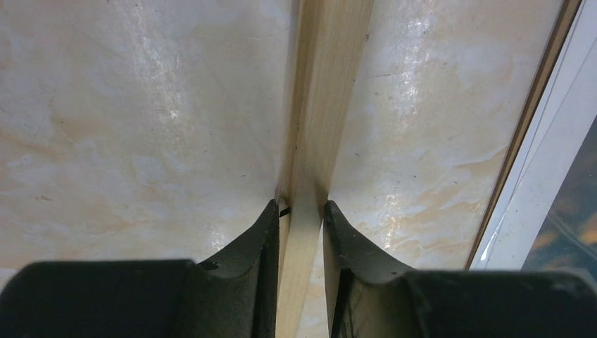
**What's the depth to pixel (x=359, y=267)?
Options: 0.204 meters | 0.072 meters | 0.121 meters**
0.072 meters

**Work out how far pixel (x=351, y=124) is from pixel (x=154, y=101).
Options: 0.147 meters | 0.080 meters**
0.080 meters

**At what distance from the camera does pixel (x=385, y=240) appear?
Options: 0.086 meters | 0.176 meters**
0.176 meters

**Compare pixel (x=470, y=39) with pixel (x=526, y=165): which one is closer to the camera?
Options: pixel (x=526, y=165) | pixel (x=470, y=39)**
pixel (x=470, y=39)

**Straight-line distance, pixel (x=359, y=267) to pixel (x=331, y=113)?
Options: 0.036 meters | 0.071 meters**
0.071 meters

**Determine whether pixel (x=331, y=113) is positioned at a distance of less than 0.061 meters from the camera.
Options: Yes | No**
No

